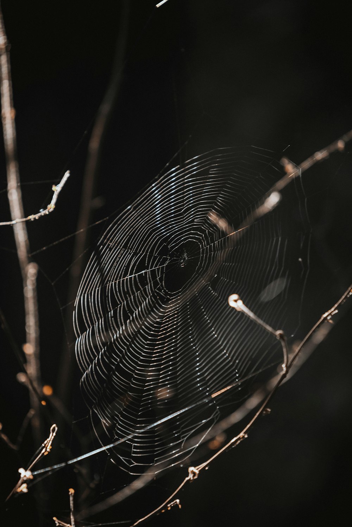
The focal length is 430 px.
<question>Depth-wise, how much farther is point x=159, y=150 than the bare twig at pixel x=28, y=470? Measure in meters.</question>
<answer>about 0.117 meters</answer>
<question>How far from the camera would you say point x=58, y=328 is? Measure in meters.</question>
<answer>about 0.343 meters</answer>
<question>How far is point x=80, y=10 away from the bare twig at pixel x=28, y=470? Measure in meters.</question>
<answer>about 0.315 meters</answer>
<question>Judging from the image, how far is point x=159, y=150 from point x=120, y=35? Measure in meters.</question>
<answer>about 0.090 meters</answer>
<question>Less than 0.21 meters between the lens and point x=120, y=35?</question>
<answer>no</answer>
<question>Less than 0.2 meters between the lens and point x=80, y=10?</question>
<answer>no</answer>
